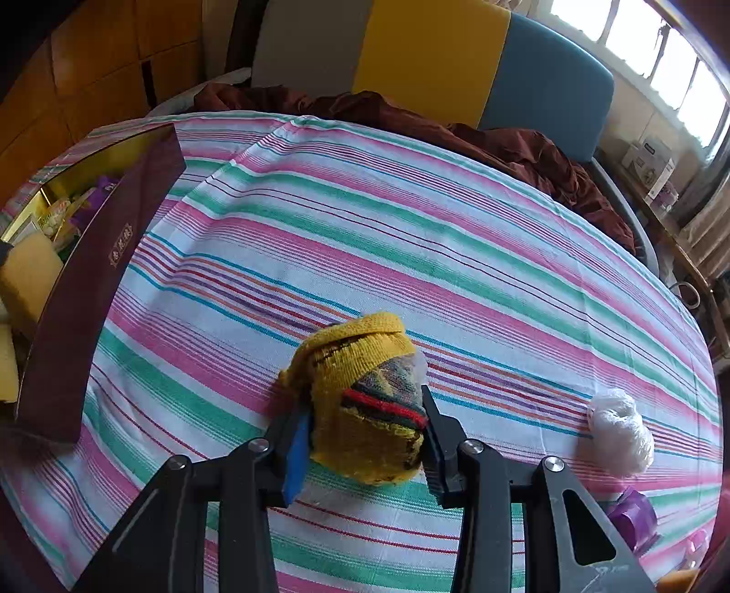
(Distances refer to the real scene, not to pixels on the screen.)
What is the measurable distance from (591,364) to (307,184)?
0.903ft

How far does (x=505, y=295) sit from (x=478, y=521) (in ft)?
0.55

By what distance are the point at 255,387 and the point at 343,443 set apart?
58 mm

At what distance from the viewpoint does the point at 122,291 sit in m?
0.14

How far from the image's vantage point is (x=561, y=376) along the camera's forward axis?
0.16 m

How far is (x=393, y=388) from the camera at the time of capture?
0.10 metres

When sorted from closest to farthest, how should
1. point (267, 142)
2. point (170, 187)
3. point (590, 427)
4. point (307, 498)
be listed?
1. point (307, 498)
2. point (590, 427)
3. point (170, 187)
4. point (267, 142)

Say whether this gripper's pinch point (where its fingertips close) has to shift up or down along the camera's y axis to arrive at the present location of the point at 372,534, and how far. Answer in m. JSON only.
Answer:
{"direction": "down", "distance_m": 0.062}

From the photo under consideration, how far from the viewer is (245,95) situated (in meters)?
0.37

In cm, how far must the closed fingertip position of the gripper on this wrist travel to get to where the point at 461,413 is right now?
5.4

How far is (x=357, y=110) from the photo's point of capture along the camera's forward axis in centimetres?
29.4

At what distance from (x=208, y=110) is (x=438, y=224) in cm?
46.4

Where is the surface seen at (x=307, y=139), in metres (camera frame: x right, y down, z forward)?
(-0.062, -0.200, 0.263)

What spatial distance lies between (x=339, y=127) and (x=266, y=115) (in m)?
0.11

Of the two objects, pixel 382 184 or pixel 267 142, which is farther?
pixel 267 142

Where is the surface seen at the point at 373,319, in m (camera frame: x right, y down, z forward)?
(0.004, 0.001, 0.118)

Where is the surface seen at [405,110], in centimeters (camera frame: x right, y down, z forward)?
(5.5, -27.5, 29.2)

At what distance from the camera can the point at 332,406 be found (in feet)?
0.31

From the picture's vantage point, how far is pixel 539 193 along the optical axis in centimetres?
28.3

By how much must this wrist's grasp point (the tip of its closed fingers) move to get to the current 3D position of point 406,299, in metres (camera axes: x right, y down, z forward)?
(0.025, -0.048, 0.039)

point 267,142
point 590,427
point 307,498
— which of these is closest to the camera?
point 307,498

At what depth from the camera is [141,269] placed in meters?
0.15

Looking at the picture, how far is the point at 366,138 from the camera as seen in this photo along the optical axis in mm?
271

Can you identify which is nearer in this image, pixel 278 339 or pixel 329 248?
pixel 278 339

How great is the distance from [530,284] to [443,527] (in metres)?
0.18

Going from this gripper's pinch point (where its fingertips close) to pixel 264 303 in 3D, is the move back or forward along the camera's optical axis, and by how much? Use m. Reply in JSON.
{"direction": "forward", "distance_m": 0.022}

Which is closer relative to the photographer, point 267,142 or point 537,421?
point 537,421
